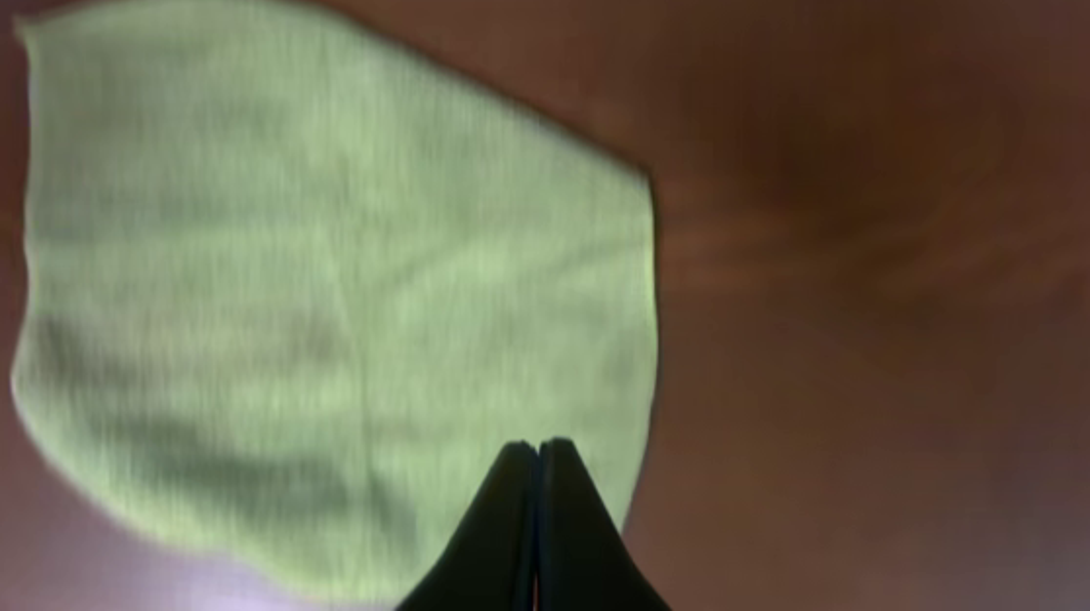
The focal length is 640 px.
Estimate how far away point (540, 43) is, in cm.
33.2
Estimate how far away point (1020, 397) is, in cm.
31.0
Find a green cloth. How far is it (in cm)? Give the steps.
Position in the image: (340, 250)
Opposite edges: (30, 285), (653, 299)
Size in pixels = √((653 - 30)² + (299 - 285)²) = 623 px
Physical size ≈ 30.6 cm
Distance = focal length · physical size / size in pixels = 640 · 30.6 / 623 = 31.4 cm
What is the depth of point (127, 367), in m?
0.304
